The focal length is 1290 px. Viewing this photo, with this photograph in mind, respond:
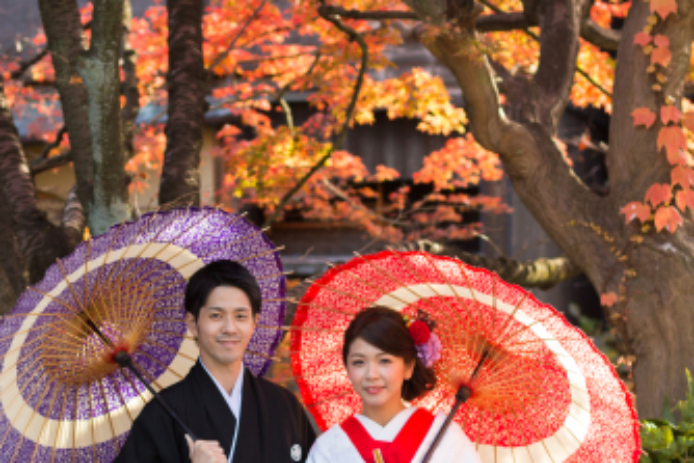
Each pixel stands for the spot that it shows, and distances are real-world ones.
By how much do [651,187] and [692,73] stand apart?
273cm

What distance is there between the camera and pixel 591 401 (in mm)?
3653

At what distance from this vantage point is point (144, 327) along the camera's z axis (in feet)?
11.8

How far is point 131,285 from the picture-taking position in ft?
11.7

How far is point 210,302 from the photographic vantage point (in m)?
3.39

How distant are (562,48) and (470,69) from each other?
57 centimetres

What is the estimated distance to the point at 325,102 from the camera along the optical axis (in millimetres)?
8600

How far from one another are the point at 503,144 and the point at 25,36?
6.37 meters

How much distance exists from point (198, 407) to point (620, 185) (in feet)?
10.1

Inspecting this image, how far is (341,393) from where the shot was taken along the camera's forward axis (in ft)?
12.4

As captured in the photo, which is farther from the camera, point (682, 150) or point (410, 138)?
point (410, 138)

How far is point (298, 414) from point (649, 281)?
107 inches

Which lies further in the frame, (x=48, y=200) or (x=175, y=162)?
(x=48, y=200)

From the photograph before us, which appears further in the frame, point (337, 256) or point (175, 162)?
point (337, 256)

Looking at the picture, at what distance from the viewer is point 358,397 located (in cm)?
373

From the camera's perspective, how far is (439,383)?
3.62 m

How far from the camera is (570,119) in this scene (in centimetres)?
1171

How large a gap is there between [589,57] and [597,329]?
3.29 m

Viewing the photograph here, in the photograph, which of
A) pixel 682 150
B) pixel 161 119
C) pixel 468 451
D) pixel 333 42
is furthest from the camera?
pixel 161 119

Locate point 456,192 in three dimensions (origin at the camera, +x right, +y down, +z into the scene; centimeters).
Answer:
(95, -34, 1123)

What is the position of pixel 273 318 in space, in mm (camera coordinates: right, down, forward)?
(-209, 247, 3630)

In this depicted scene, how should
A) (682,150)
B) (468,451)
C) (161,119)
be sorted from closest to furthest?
(468,451) → (682,150) → (161,119)

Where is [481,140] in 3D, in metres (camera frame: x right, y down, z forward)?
(0.63, -0.43, 6.04)
